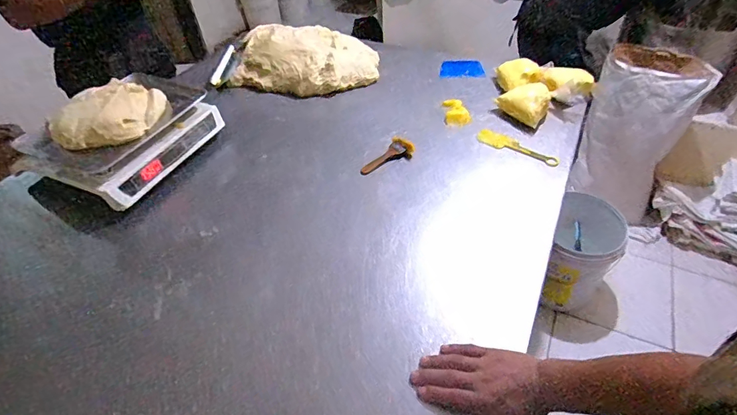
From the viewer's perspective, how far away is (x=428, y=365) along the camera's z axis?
0.611 metres

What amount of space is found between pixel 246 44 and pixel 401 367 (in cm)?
96.6

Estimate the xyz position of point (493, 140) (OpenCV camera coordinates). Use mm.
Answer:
(286, -153, 949)

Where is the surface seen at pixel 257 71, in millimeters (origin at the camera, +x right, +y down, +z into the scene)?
(-294, -362, 1132)

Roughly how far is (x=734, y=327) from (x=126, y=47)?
233.3 cm

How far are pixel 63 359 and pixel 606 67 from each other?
169.6 centimetres

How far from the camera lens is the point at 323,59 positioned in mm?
1110

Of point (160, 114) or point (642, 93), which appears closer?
point (160, 114)

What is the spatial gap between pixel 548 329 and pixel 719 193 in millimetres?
808

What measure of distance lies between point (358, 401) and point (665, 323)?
5.560 ft

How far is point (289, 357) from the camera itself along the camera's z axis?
645 mm

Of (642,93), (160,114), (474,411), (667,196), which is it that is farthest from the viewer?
(667,196)

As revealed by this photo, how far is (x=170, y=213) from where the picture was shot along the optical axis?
2.811ft

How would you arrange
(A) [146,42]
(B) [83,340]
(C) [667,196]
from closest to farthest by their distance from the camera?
1. (B) [83,340]
2. (A) [146,42]
3. (C) [667,196]

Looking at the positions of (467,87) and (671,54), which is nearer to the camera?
(467,87)

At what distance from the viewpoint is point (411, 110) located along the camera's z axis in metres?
1.082

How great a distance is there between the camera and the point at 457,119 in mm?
1008

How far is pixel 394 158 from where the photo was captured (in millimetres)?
934

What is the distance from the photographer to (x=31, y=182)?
3.142ft

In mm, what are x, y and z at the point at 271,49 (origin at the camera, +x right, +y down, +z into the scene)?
(-258, -423, 1136)

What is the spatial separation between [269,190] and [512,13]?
150.2cm

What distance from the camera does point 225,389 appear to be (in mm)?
619

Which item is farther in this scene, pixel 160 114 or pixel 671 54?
pixel 671 54
